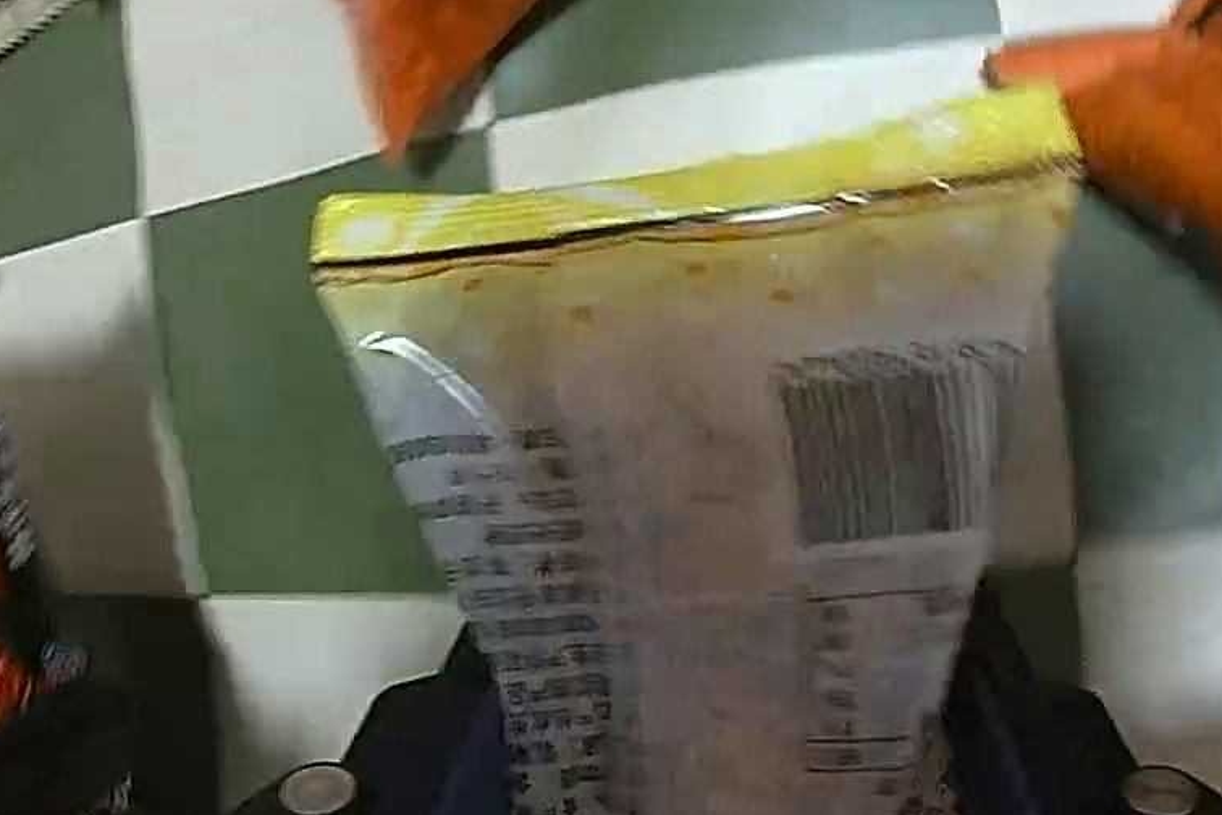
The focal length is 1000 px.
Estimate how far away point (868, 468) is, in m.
0.089
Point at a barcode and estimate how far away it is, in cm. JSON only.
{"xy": [889, 430], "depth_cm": 8.7}
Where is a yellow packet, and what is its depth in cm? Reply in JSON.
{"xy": [692, 422], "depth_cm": 8.8}
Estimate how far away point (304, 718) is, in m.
0.137
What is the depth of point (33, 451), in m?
0.146
